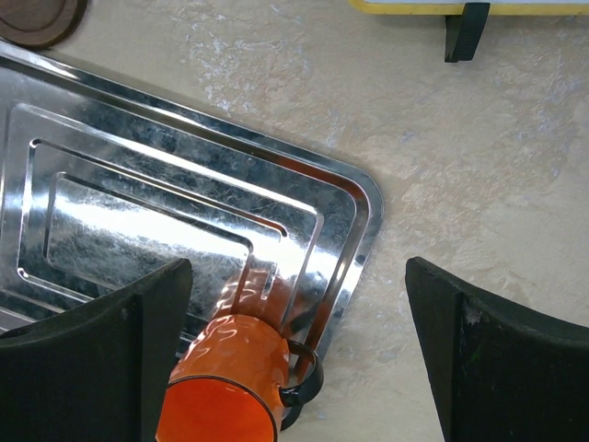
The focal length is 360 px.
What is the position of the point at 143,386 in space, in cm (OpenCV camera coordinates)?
(-4.6, 4.6, 10.3)

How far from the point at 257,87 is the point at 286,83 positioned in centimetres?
2.2

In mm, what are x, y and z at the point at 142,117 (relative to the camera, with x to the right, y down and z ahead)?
(-121, -83, 274)

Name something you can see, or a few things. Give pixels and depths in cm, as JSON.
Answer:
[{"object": "orange-red mug", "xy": [230, 378], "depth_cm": 23.0}]

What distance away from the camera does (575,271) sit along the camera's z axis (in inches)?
10.69

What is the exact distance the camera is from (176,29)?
0.839ft

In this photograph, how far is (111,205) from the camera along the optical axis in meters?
0.297

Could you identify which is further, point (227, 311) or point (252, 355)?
point (227, 311)

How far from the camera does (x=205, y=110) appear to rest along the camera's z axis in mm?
269

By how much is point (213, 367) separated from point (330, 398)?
0.141 m

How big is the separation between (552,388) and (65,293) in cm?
37.1

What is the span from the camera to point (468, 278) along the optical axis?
0.282 metres

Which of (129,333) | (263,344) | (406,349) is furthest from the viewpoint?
(406,349)

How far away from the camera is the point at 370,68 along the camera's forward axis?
0.249 metres

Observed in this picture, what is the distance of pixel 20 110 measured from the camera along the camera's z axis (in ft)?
0.931

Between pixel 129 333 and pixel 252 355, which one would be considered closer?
pixel 129 333

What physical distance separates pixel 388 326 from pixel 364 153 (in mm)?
144

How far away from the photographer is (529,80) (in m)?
0.240
